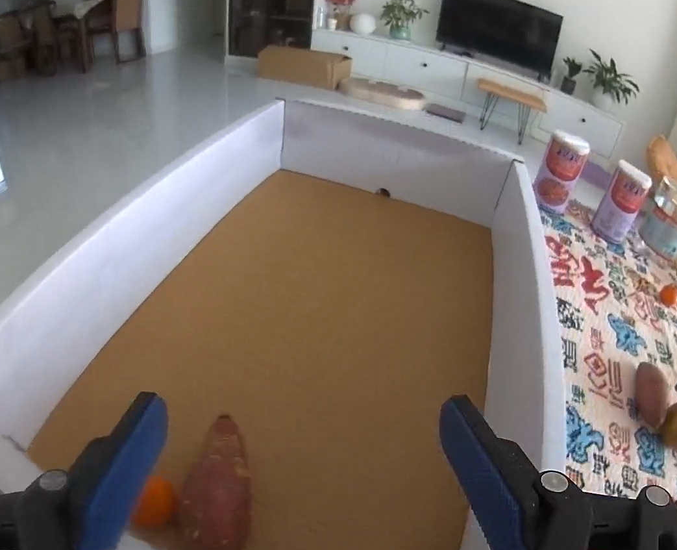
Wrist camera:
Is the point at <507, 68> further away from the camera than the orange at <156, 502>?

Yes.

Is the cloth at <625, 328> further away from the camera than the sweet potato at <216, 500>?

Yes.

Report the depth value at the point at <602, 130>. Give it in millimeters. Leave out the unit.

2298

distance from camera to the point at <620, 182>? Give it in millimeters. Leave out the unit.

480

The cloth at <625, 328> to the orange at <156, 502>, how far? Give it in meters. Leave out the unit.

0.489

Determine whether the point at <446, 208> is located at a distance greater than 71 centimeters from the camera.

No.

